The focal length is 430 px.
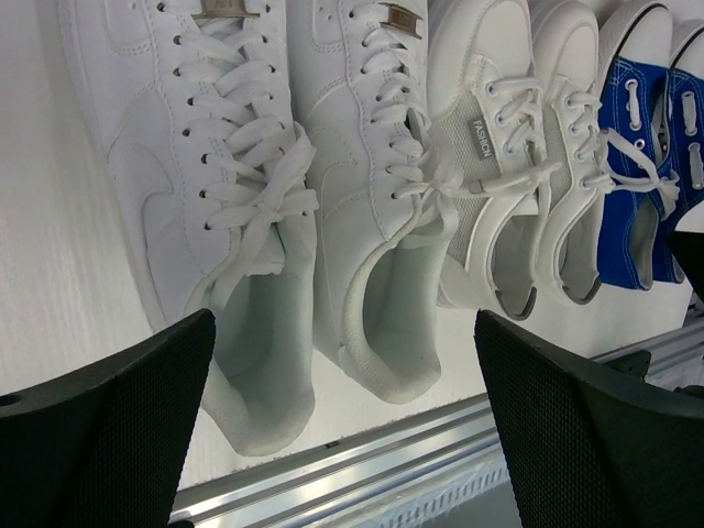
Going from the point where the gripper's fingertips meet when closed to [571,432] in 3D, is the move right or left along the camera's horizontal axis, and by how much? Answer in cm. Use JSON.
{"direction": "right", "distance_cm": 4.4}

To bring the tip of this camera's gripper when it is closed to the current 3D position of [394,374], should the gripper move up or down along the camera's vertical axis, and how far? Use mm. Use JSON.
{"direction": "down", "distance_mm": 37}

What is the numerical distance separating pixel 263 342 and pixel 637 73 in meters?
0.375

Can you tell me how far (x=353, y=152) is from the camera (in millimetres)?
209

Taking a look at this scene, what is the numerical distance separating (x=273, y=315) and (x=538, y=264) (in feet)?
0.668

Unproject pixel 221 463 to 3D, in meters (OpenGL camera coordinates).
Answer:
(-0.097, -0.145, -0.316)

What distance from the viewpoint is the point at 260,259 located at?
179 millimetres

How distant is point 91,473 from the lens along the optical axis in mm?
79

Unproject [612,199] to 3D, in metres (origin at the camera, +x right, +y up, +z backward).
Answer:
(0.233, 0.061, -0.386)

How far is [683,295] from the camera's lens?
613mm

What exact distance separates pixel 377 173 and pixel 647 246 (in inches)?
12.96

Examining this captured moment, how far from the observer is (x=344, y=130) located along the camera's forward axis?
0.695 feet

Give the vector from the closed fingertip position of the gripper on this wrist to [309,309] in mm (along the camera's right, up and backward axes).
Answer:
(-18, -3, -66)

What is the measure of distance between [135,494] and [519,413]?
9.1 cm

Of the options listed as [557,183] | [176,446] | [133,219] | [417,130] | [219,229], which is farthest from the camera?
[557,183]

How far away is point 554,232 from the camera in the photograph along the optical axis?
31.5 cm

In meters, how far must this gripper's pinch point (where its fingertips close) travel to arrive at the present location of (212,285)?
0.064

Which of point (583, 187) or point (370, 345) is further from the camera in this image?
point (583, 187)

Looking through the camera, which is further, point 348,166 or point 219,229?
point 348,166

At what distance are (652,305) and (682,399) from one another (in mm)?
618

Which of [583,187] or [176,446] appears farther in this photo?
[583,187]

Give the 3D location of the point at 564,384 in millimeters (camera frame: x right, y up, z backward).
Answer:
(41, -23, -83)

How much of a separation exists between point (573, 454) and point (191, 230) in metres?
0.148

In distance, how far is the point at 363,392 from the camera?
36.4 centimetres

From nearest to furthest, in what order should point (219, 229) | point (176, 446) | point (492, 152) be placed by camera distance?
1. point (176, 446)
2. point (219, 229)
3. point (492, 152)

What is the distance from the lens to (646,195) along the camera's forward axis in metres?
0.388

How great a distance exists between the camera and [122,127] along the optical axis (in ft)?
0.612
